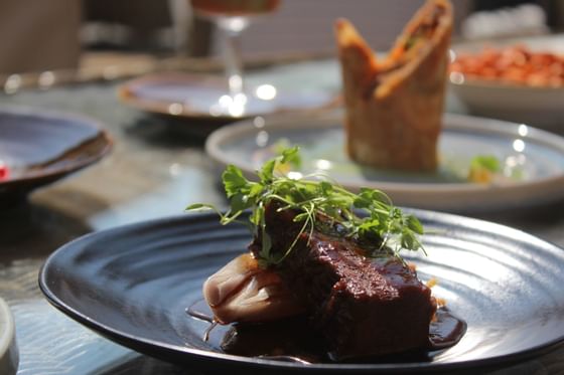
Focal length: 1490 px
- closest to cam between the braised beef short rib at (350, 290) and the wine glass stem at (233, 53)?
(A) the wine glass stem
(B) the braised beef short rib
- B
- larger object among the blurred background dish at (209, 88) and the wine glass stem at (233, 53)?
(A) the wine glass stem
(B) the blurred background dish
- B
- how far apart the braised beef short rib at (350, 290) and the blurred background dish at (209, 88)
(A) 385 mm
(B) 722 mm
- B
- What's the overall length of the green garnish sprig at (315, 207)?
(A) 198 mm
(B) 330 mm
(C) 118 mm
(D) 551 mm
- C
- dist the wine glass stem at (233, 53) to the green garnish sprig at (315, 207)?
(A) 1395 mm
(B) 375 mm
(C) 724 mm
(D) 195 mm
- C
